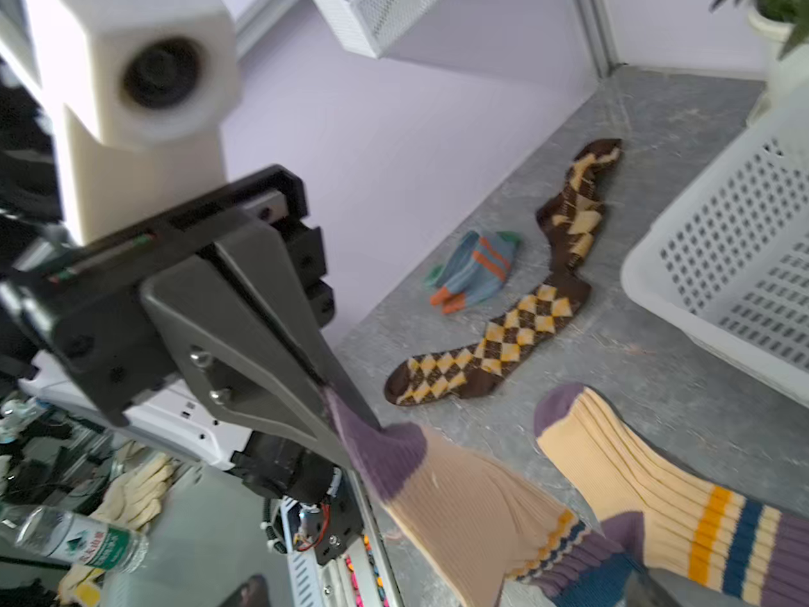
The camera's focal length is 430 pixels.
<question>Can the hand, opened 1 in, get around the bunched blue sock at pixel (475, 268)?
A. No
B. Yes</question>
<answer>A</answer>
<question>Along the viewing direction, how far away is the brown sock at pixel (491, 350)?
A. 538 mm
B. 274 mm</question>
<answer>A</answer>
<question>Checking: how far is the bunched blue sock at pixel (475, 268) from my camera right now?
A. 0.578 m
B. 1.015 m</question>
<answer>A</answer>
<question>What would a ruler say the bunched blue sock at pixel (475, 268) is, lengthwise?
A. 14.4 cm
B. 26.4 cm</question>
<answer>A</answer>
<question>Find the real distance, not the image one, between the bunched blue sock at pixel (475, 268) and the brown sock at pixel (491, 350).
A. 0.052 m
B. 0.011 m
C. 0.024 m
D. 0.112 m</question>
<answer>D</answer>
